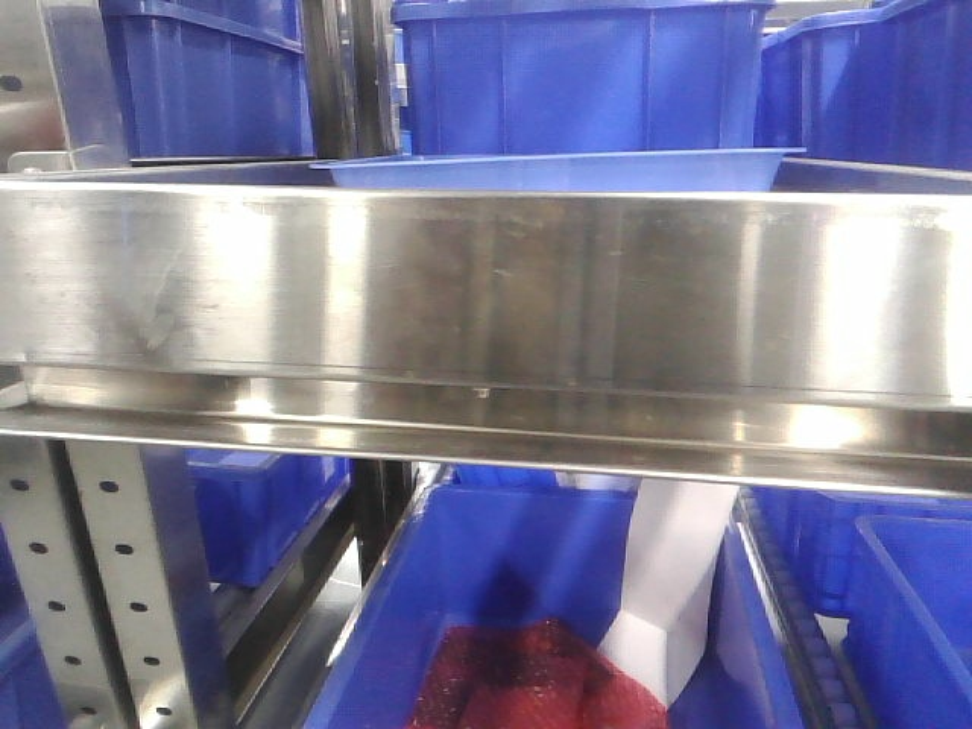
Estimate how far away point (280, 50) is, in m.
0.984
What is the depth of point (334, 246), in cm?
26.1
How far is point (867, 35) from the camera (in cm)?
77.6
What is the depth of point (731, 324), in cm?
24.9
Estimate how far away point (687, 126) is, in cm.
71.6
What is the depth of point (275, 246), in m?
0.264
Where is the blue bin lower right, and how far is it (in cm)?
(890, 567), 76.1 cm
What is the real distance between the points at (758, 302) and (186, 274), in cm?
20.1
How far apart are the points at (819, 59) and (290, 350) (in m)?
0.745
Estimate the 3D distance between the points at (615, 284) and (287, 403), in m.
0.148
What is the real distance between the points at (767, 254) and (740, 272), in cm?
1.0
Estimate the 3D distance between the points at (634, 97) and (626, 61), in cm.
3.4
